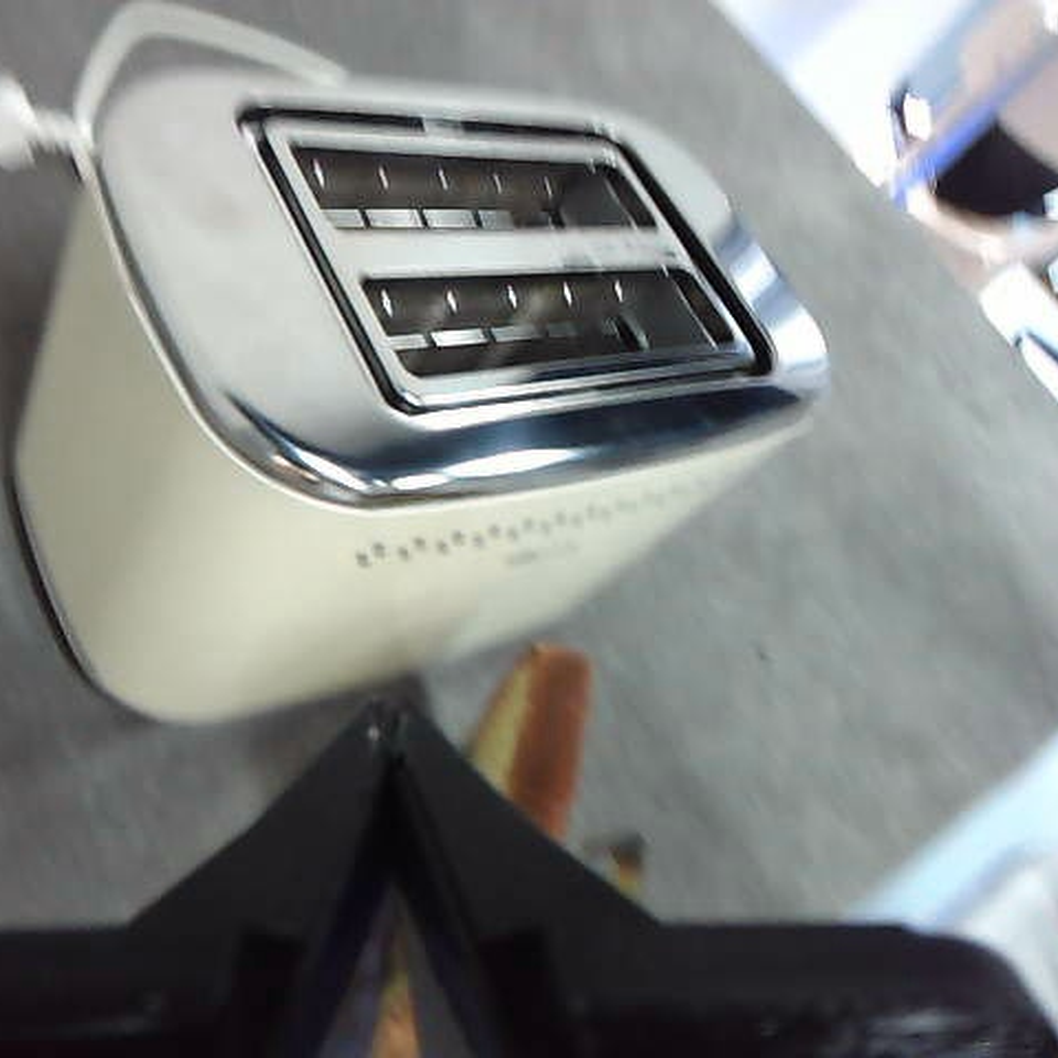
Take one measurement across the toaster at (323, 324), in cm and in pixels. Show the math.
Physical size ≈ 27.1 cm
Edge pixels: (30, 398), (737, 221)
Size in the image = √((737 - 30)² + (398 - 221)²) = 729 px
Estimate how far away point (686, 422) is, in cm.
30.4
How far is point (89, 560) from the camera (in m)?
0.321
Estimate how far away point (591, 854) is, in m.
0.427
